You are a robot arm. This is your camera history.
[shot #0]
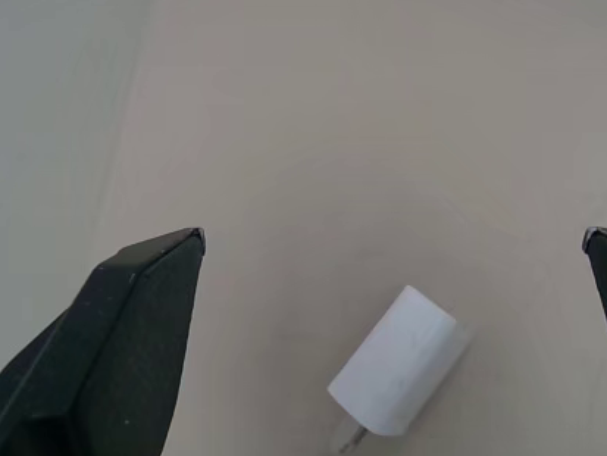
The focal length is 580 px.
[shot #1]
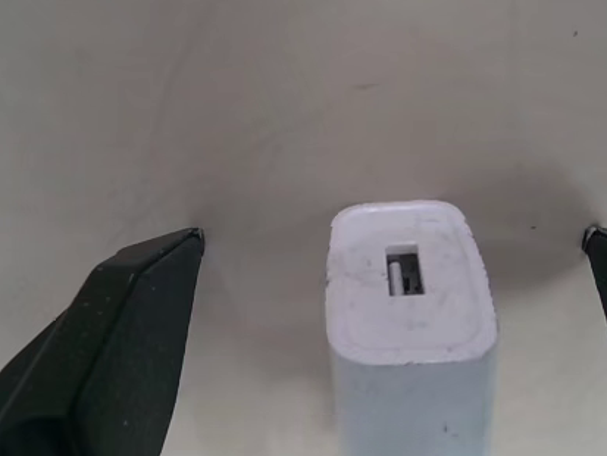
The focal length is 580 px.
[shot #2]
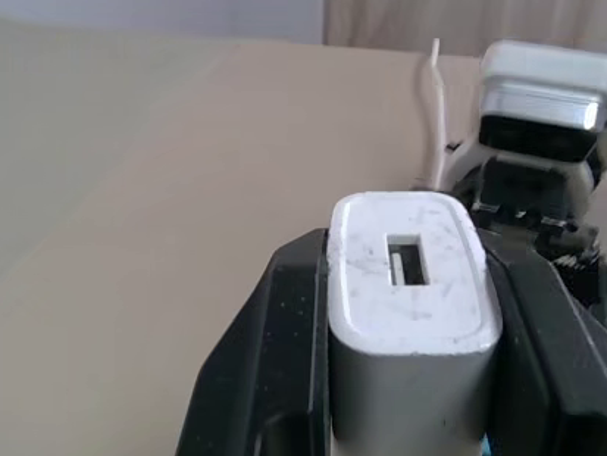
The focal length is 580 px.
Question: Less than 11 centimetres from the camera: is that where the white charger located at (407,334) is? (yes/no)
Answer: Yes.

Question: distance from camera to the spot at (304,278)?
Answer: 7.9 centimetres.

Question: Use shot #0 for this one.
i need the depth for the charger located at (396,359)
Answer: 18.1 centimetres.

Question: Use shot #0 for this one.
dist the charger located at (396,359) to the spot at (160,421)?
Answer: 11.0 centimetres.

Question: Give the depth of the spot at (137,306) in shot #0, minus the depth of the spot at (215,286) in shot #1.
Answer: -3.4 centimetres.

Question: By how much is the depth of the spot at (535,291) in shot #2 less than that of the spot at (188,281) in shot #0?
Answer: 2.4 centimetres.

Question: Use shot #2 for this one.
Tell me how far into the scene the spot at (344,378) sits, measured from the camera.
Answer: 7.3 centimetres.

